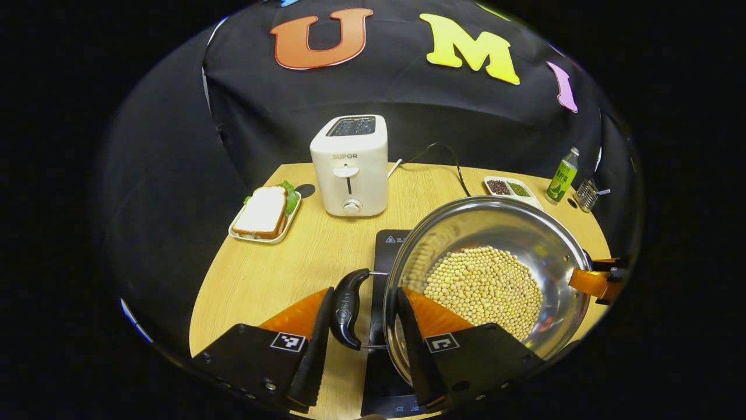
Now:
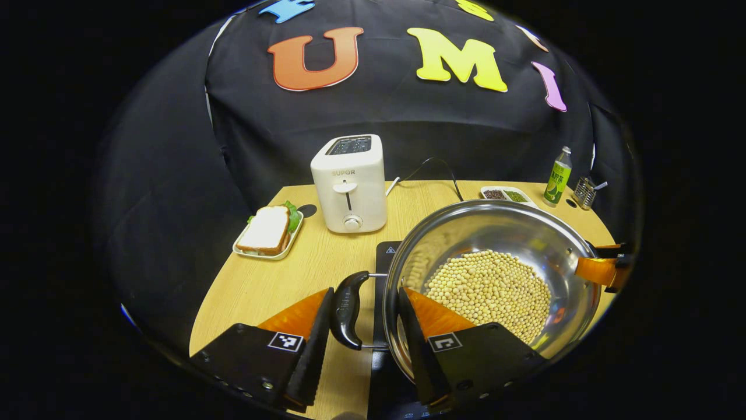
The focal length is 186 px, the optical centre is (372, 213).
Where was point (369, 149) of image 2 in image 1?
[372, 131]
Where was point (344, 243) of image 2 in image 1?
[342, 227]
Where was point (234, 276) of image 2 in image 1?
[230, 261]
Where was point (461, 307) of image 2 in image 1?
[456, 305]
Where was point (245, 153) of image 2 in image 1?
[242, 132]
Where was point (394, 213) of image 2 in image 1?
[394, 196]
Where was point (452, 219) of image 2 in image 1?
[460, 212]
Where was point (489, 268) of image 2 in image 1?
[487, 265]
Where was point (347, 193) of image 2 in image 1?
[348, 178]
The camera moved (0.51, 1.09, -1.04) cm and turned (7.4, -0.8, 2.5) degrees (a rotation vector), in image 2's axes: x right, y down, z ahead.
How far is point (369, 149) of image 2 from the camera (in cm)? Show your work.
In image 1: (372, 131)
Lens distortion: too large to triangulate
Estimated depth ~ 30.1 cm
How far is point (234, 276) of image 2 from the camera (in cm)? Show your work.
In image 1: (230, 261)
Lens distortion: too large to triangulate
Estimated depth ~ 25.1 cm
